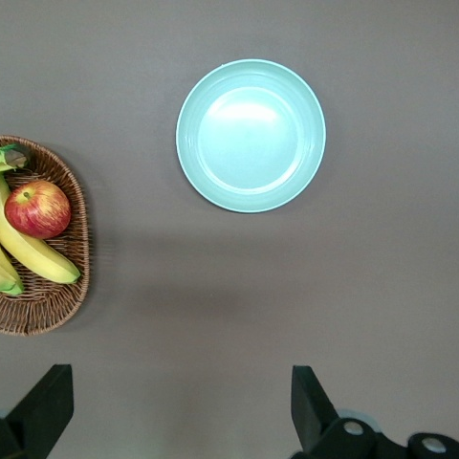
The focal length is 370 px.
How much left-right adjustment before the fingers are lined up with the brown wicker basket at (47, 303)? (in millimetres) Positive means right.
-224

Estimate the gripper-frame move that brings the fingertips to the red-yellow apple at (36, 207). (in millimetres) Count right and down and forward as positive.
[-200, -68, 298]

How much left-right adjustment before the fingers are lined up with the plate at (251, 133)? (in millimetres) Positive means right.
71

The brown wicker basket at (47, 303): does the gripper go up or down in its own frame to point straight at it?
down

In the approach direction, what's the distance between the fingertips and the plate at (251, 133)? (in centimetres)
35.6

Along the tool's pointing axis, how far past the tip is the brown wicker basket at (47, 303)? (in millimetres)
372

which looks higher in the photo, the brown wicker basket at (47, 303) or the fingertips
the brown wicker basket at (47, 303)

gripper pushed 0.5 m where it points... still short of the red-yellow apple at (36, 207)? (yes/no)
no

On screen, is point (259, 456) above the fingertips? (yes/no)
no

